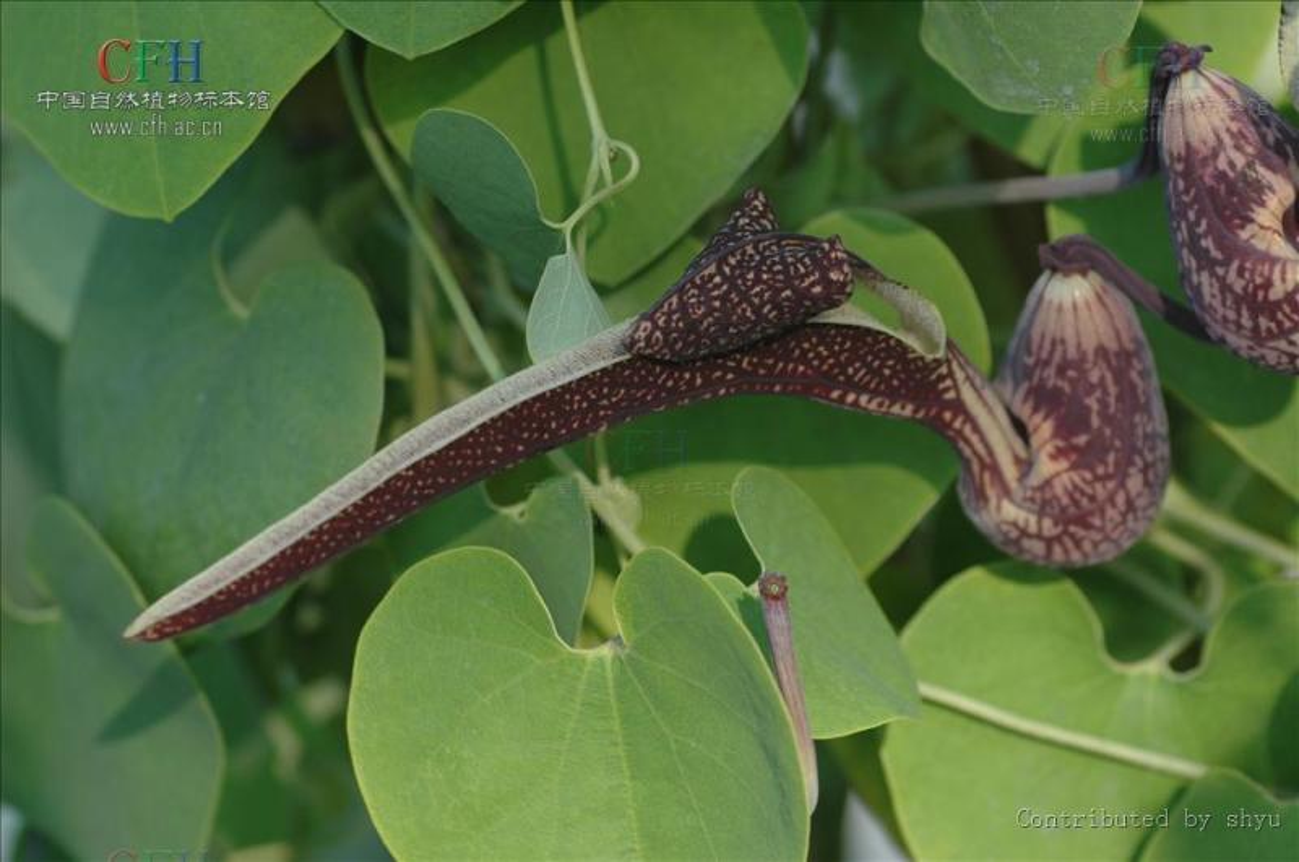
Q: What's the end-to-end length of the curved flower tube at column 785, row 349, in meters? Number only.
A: 0.181
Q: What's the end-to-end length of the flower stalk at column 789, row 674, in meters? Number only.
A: 0.038
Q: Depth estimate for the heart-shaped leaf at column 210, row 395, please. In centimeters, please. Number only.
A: 47.7
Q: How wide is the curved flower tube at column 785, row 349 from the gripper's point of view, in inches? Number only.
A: 1.3
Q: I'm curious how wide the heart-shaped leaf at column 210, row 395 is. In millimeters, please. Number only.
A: 61
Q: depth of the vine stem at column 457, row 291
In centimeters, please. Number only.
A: 46.2
